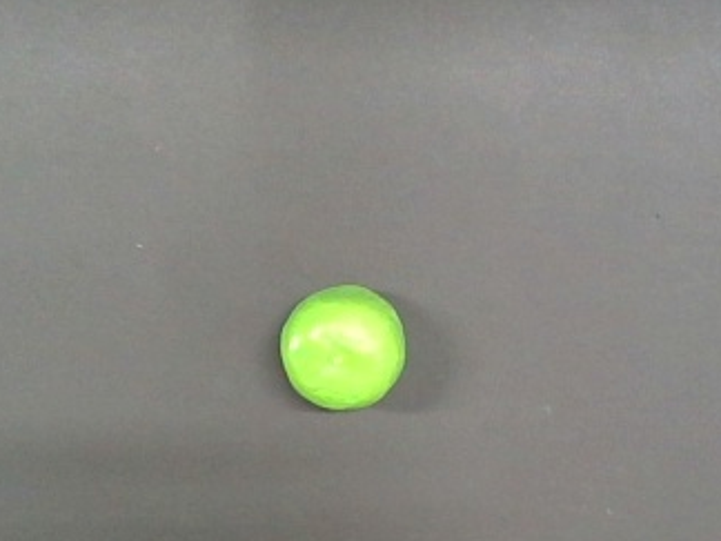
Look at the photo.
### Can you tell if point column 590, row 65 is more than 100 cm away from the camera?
no

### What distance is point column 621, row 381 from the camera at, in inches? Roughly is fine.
22 in

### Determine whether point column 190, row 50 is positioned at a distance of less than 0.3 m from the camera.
no

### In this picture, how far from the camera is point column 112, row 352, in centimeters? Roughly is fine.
59 cm

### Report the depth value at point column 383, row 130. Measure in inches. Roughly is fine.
22 in

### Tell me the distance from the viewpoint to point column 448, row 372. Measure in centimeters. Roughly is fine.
58 cm

